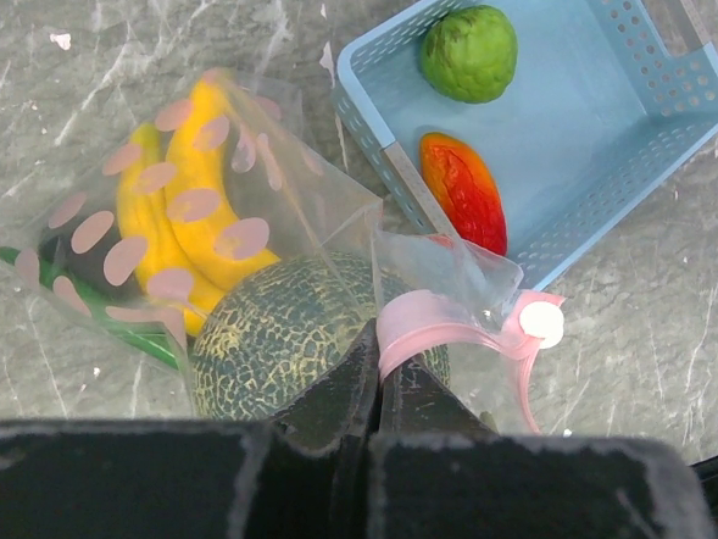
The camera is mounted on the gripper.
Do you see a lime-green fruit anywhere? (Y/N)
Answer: Y
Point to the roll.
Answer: No roll in view, so I can't say.
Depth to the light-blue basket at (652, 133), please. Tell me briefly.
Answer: I'd estimate 48.2 cm.
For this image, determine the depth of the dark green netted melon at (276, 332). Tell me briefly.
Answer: That's 21.2 cm.
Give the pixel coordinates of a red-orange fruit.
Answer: (463, 193)
